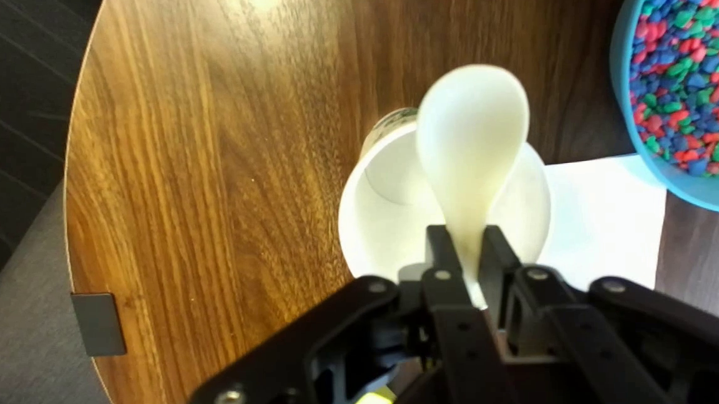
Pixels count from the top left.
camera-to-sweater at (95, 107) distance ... no sweater in this image
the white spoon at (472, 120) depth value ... 15.5cm
